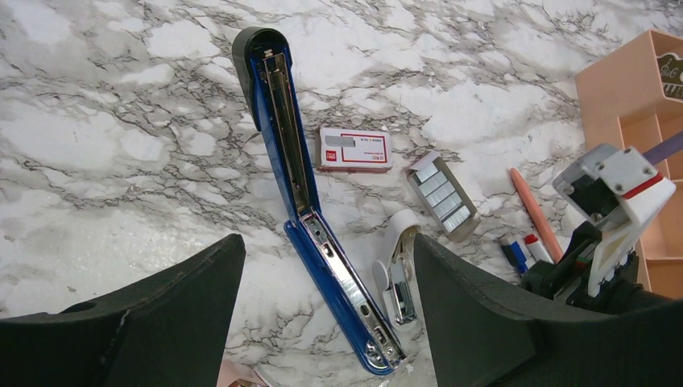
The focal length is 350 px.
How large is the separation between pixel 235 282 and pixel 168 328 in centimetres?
5.3

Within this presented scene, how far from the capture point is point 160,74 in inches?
11.62

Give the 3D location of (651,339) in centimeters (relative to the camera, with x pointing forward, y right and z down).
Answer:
(4.0, 3.5, 1.6)

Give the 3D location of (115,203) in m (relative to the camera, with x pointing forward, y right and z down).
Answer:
(0.263, -0.174, 0.004)

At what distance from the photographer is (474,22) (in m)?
0.422

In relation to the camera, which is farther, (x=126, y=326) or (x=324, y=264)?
(x=324, y=264)

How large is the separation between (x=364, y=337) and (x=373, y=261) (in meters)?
0.065

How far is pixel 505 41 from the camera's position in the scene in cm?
43.0

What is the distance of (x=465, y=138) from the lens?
377 millimetres

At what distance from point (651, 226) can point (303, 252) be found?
1.326 feet

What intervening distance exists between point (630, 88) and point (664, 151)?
0.216 metres

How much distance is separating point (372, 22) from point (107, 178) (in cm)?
29.5

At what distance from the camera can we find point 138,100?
0.935 ft

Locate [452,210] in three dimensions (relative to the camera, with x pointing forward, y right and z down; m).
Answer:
(0.347, 0.107, 0.013)

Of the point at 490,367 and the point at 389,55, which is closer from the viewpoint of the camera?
the point at 490,367

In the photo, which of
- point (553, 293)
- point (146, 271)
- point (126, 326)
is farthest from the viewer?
point (146, 271)

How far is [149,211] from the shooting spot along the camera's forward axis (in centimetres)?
26.9

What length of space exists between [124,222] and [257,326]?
0.422 feet

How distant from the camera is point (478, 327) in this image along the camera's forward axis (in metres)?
0.080

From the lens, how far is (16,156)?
0.251m

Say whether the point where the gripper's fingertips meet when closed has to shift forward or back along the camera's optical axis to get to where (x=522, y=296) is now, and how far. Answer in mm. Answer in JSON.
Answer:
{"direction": "back", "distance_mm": 67}

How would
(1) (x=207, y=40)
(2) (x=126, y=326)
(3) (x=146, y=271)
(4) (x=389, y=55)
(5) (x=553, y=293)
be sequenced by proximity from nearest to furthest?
(2) (x=126, y=326) < (5) (x=553, y=293) < (3) (x=146, y=271) < (1) (x=207, y=40) < (4) (x=389, y=55)

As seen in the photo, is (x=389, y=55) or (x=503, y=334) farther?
(x=389, y=55)

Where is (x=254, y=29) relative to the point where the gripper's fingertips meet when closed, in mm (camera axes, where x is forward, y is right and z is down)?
(37, -41, -109)

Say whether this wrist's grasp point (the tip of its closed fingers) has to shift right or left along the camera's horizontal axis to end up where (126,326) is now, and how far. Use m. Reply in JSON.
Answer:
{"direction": "left", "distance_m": 0.035}

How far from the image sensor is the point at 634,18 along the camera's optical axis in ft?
1.726

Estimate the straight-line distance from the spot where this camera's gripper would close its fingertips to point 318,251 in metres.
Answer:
0.127
